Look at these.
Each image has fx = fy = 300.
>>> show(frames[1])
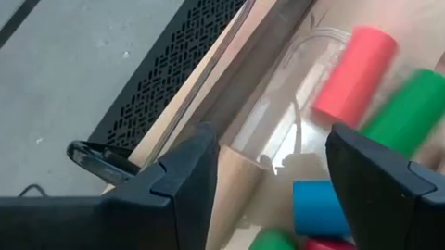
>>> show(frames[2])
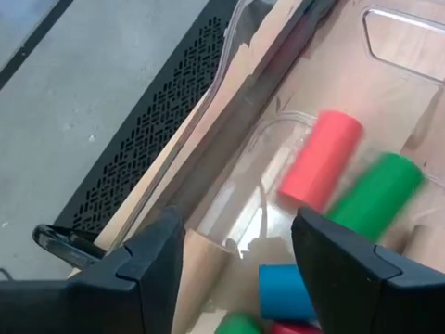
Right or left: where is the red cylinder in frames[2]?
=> Right.
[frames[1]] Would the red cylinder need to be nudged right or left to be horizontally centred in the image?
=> Left.
